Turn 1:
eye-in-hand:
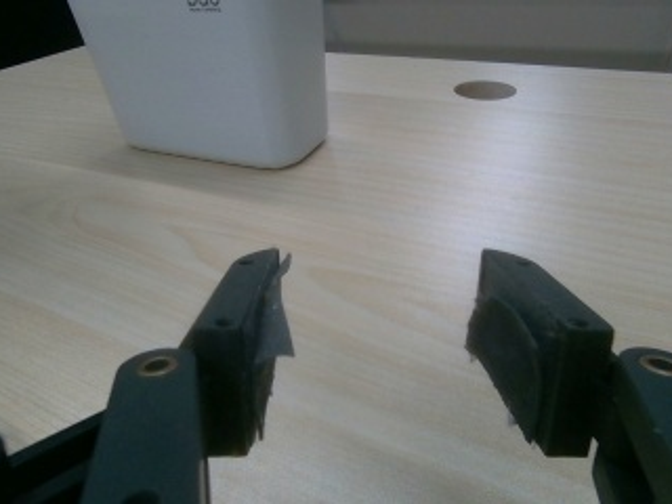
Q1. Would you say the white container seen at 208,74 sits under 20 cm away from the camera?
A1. no

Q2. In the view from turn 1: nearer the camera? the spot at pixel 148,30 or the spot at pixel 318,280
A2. the spot at pixel 318,280

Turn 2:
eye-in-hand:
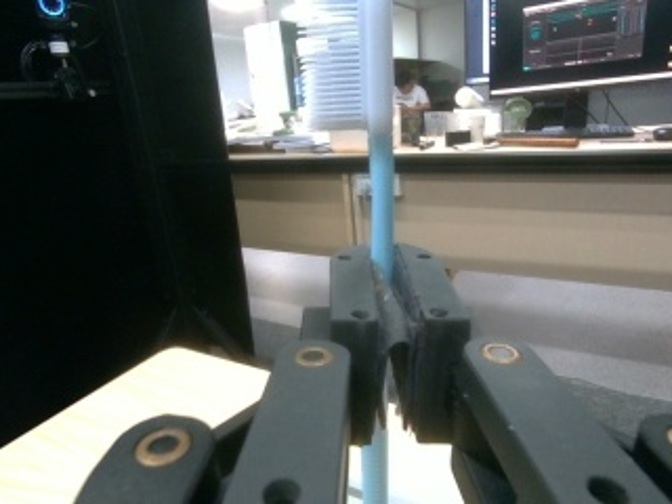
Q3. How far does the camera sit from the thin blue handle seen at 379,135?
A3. approximately 9.4 cm

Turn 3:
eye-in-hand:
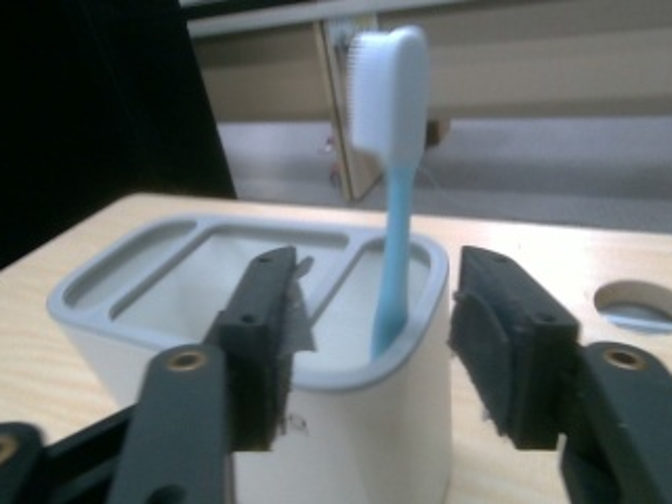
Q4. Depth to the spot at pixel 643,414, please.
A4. approximately 5.5 cm

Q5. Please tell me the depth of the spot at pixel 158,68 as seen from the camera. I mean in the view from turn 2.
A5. approximately 130.0 cm

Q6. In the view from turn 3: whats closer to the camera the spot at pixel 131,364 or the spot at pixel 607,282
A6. the spot at pixel 131,364

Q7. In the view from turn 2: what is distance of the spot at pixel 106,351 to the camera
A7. approximately 140.5 cm

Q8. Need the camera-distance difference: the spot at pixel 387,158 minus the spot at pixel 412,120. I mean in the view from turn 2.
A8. approximately -160.6 cm

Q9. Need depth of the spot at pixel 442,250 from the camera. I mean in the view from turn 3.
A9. approximately 15.7 cm

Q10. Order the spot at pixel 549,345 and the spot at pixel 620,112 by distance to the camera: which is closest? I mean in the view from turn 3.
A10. the spot at pixel 549,345

